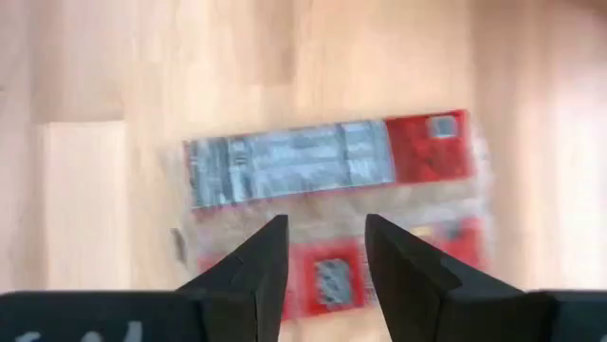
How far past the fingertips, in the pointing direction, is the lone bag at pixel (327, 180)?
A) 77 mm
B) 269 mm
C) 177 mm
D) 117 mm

A) 77 mm

